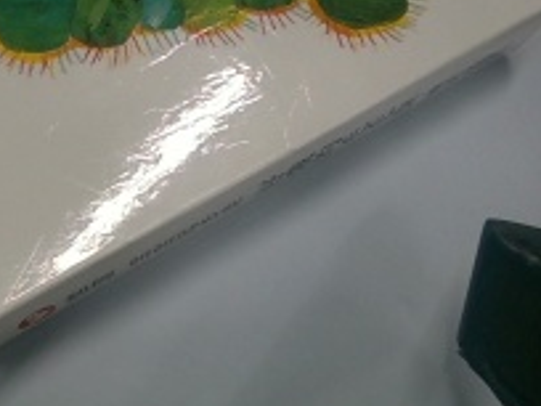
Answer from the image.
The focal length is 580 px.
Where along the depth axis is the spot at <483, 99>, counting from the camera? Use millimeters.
It's roughly 136mm from the lens.

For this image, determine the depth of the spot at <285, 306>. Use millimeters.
Close to 105mm.

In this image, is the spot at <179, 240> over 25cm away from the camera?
No

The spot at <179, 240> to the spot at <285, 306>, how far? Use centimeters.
Best guess: 2.2cm.

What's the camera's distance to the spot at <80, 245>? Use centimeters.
8.6cm.

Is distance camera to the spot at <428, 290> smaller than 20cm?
Yes

